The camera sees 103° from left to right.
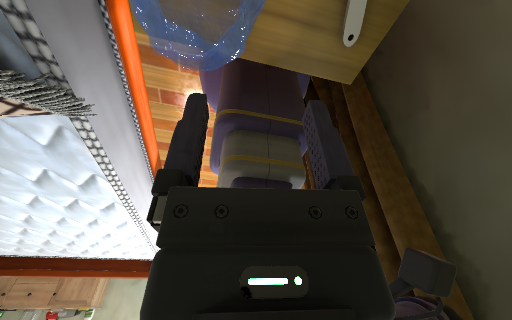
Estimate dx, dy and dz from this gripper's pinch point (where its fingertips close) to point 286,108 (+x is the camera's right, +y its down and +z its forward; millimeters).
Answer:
(80, -103, 412)

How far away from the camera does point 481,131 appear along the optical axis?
1.361 feet

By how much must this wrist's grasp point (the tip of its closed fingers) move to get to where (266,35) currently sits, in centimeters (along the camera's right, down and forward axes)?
(1.7, -18.4, 22.8)

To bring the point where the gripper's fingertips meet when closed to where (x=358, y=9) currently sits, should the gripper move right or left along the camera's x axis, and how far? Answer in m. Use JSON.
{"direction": "right", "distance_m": 0.156}

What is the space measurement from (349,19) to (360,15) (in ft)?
0.05

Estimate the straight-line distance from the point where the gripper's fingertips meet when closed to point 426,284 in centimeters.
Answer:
16.1

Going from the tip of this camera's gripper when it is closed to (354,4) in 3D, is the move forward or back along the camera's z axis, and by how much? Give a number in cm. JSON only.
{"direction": "forward", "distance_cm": 17.9}

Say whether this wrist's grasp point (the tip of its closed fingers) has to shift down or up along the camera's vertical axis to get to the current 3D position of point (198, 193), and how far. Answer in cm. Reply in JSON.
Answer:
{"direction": "down", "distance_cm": 4.4}

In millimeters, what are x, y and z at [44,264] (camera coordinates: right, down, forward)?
(-1552, 767, 1493)

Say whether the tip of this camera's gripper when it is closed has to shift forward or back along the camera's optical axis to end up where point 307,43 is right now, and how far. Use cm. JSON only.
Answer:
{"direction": "forward", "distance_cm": 24.0}

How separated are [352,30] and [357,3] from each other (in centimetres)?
3.9

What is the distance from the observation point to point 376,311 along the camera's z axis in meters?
0.05

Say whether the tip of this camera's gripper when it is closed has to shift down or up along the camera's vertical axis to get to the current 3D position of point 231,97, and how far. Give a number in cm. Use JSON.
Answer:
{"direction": "up", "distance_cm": 12.5}

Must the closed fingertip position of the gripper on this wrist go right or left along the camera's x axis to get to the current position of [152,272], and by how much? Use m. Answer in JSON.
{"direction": "left", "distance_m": 0.029}

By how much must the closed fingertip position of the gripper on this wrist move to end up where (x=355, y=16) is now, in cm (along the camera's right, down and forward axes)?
(15.5, -19.3, 19.4)

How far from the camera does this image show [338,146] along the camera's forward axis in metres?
0.10

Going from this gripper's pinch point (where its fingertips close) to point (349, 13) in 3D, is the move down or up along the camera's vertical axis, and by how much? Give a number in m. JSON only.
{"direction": "up", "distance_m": 0.195}

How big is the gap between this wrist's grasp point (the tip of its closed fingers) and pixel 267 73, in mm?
544

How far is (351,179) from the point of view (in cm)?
8.9
